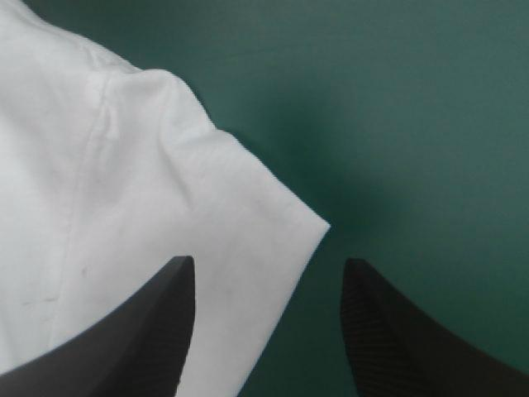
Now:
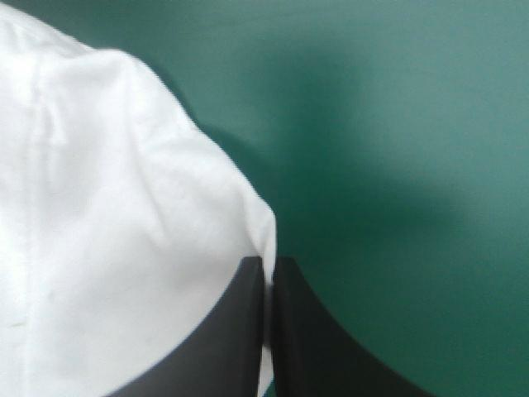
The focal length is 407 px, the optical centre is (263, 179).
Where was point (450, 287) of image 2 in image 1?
[416, 256]
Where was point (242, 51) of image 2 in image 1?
[252, 70]
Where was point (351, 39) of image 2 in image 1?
[334, 62]
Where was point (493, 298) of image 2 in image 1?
[450, 265]
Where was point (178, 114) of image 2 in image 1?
[202, 118]
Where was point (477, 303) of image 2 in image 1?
[437, 269]
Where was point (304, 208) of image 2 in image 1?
[299, 192]
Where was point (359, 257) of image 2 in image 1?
[343, 233]
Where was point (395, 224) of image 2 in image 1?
[371, 205]
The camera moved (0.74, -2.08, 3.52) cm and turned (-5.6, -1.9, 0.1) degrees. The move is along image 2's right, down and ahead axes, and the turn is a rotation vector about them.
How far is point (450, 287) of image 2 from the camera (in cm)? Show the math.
Same point in image 1: (416, 256)
Lens distortion: small
Without the rotation = (416, 256) rotated by (5.6, 1.9, -0.1) degrees = (430, 216)
Parallax in y = 216 - 287 = -71 px
Pixels from centre = 216 - 179 = 37 px
Depth = (focal length * move down - pixels from centre * move ahead) / parallax = (407 * (-2.08) - 37 * 3.52) / (-71) = (-846.56 - 130.24) / (-71) = -976.8 / (-71) = 13.8 cm
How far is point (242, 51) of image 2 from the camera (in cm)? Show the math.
Same point in image 1: (252, 70)
Lens distortion: small
Without the rotation = (252, 70) rotated by (5.6, 1.9, -0.1) degrees = (265, 26)
Parallax in y = 26 - 51 = -25 px
Pixels from centre = 26 - 179 = -153 px
Depth = (focal length * move down - pixels from centre * move ahead) / parallax = (407 * (-2.08) - (-153) * 3.52) / (-25) = (-846.56 - (-538.56)) / (-25) = -308 / (-25) = 12.3 cm
